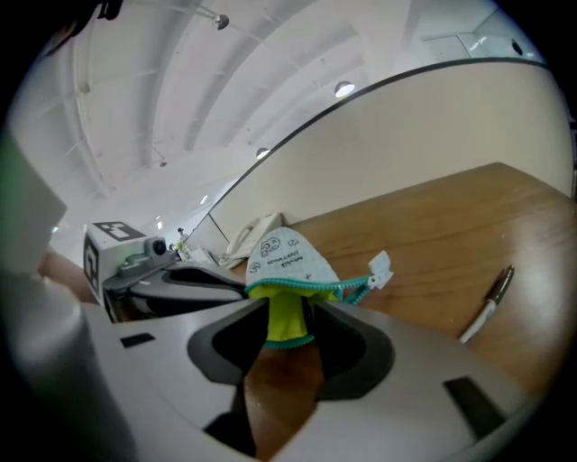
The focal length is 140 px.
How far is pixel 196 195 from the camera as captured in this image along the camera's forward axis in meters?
3.892

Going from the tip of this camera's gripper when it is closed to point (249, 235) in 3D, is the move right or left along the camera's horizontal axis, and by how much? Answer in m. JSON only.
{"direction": "left", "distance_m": 0.147}

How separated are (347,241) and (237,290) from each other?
20.8 centimetres

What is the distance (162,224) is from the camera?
3440mm

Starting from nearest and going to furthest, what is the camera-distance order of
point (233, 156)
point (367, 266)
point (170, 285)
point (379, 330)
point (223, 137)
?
point (379, 330) < point (170, 285) < point (367, 266) < point (223, 137) < point (233, 156)

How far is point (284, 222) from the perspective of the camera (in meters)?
0.543

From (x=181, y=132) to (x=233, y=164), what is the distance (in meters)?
2.049

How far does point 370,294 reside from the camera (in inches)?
5.22

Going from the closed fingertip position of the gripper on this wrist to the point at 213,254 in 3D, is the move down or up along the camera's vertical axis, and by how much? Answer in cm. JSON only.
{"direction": "down", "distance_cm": 16.0}

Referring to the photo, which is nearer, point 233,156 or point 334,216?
point 334,216

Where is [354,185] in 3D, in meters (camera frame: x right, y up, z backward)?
(0.180, 0.127, -0.346)

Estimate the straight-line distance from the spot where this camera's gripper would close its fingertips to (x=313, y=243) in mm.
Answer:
215

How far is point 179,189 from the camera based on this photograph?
3.408 metres

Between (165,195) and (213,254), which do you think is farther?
(165,195)

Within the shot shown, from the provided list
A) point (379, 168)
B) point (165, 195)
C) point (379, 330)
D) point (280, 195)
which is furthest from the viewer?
point (165, 195)

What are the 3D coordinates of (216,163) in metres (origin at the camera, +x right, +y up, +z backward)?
(-2.490, 2.300, -4.041)

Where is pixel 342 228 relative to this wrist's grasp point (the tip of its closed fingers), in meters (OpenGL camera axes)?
(0.125, 0.059, -0.189)

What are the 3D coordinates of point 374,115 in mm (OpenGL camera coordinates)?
(198, 272, -229)

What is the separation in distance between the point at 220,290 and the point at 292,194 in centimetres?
40.5

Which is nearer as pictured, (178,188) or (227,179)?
(178,188)

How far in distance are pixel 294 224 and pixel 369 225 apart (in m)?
0.302

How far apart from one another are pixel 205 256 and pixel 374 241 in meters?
0.944

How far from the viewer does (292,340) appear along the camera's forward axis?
4.24 inches

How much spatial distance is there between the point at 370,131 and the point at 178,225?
215.80 inches

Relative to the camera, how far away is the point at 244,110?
118.46 inches

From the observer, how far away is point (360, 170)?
31.9cm

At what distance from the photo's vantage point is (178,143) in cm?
274.3
